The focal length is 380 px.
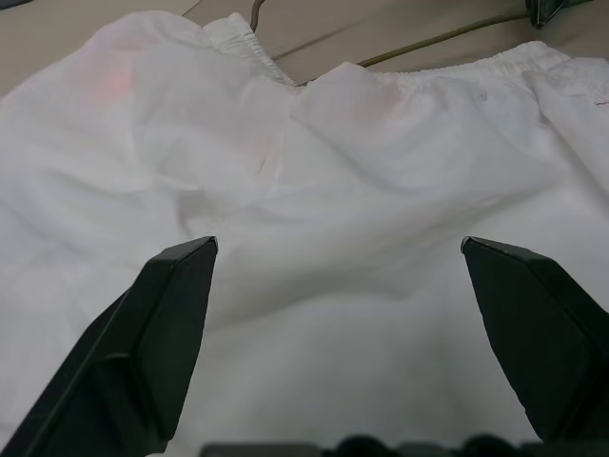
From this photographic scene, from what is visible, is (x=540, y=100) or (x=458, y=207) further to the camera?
(x=540, y=100)

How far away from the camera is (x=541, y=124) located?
7.36 inches

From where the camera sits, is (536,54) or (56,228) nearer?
(56,228)

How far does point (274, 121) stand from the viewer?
200 millimetres

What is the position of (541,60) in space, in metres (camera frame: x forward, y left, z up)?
(0.223, -0.143, 0.103)

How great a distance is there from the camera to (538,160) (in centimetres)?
17.3

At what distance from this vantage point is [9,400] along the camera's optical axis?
5.40 inches

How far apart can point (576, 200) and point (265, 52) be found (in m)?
0.215

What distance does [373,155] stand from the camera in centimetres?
17.9

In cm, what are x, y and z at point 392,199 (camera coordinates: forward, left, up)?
(16.1, -3.7, 1.3)

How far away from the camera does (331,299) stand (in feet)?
0.466

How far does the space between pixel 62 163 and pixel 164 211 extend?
3.37 inches

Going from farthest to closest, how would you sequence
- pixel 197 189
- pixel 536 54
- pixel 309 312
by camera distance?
pixel 536 54, pixel 197 189, pixel 309 312

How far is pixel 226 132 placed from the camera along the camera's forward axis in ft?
0.643

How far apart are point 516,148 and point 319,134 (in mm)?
94

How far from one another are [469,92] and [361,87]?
6.0 centimetres

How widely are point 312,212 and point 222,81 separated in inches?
4.36

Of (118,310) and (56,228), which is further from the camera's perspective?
(56,228)

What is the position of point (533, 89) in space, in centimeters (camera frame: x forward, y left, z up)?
(20.5, -12.7, 7.8)

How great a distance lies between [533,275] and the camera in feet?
0.243

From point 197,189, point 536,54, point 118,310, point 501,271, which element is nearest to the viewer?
point 118,310

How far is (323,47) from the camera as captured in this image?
27.2 cm

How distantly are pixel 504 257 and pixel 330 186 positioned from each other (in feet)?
0.302
